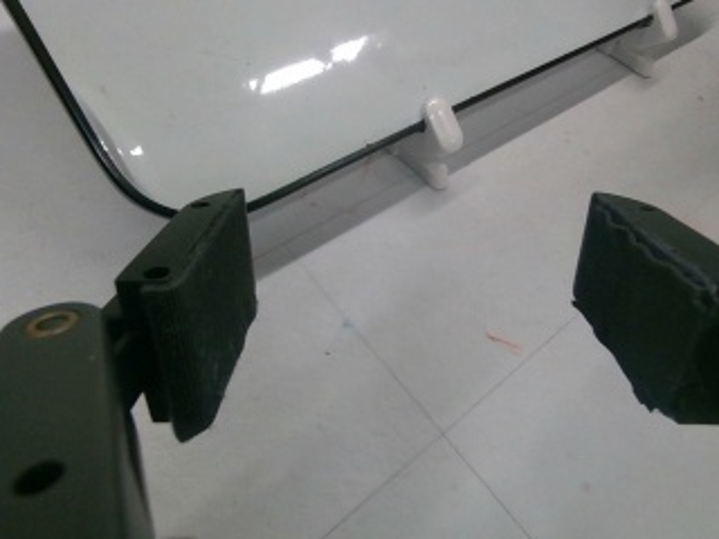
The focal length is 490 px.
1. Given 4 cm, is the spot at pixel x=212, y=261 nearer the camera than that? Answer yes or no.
No
